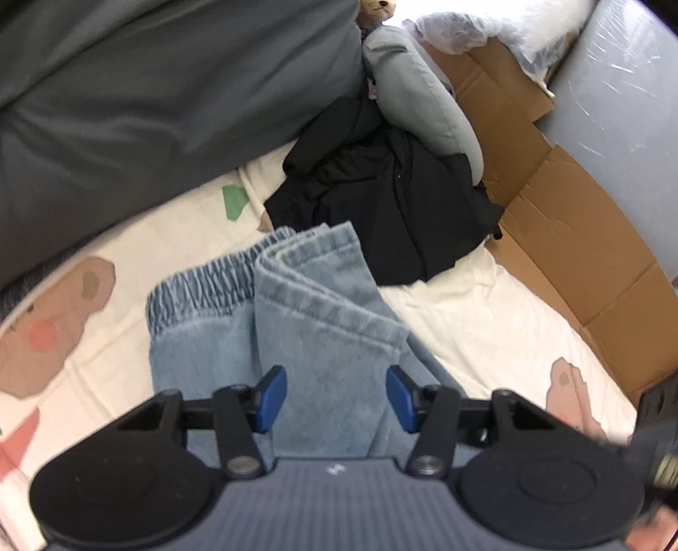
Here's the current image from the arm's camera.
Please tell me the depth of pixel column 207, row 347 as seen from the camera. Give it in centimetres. 18.6 cm
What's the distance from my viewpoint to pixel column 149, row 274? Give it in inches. 10.5 in
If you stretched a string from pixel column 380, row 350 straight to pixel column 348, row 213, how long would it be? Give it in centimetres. 18.5 cm
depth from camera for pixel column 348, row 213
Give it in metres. 0.329 m
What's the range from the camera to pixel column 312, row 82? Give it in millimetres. 298 mm
